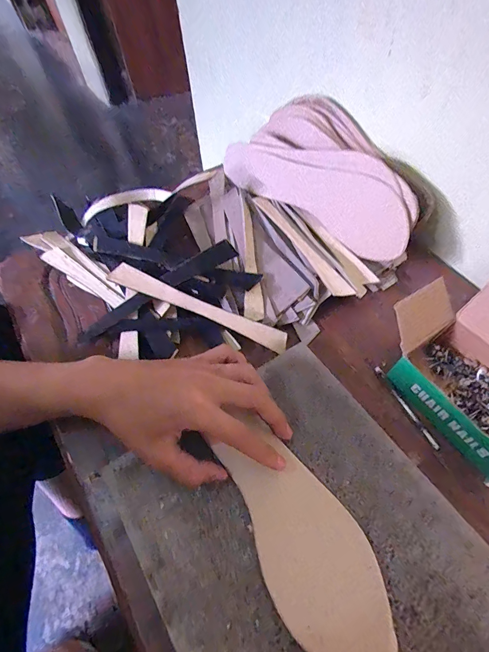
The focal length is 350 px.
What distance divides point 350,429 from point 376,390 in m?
0.06

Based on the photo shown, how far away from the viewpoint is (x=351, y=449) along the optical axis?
0.29 metres

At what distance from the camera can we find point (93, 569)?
0.61 m

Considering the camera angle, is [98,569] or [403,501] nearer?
[403,501]

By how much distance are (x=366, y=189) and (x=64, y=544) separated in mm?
753

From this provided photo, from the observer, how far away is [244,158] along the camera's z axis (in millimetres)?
458

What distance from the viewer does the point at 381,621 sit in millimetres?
223

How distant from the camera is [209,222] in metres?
0.45

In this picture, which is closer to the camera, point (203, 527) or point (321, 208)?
point (203, 527)

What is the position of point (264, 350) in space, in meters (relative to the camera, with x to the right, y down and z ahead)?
(0.020, 0.025, 0.357)

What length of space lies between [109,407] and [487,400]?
316 mm

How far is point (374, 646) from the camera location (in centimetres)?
21.6

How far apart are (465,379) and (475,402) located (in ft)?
0.07

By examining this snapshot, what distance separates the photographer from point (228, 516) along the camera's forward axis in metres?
0.27

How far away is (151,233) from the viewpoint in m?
0.41

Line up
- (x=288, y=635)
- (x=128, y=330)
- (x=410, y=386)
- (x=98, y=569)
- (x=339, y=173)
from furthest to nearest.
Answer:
(x=98, y=569) → (x=339, y=173) → (x=128, y=330) → (x=410, y=386) → (x=288, y=635)

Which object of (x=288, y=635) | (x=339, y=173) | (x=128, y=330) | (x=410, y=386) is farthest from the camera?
(x=339, y=173)

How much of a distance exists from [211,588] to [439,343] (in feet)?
0.94

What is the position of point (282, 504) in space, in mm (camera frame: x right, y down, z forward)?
(30, 138, 272)

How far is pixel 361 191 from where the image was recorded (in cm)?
38.2

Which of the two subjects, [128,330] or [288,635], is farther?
[128,330]

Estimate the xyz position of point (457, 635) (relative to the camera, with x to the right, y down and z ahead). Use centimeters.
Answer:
(14.1, 20.6, 23.2)

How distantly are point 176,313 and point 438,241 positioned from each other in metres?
0.31
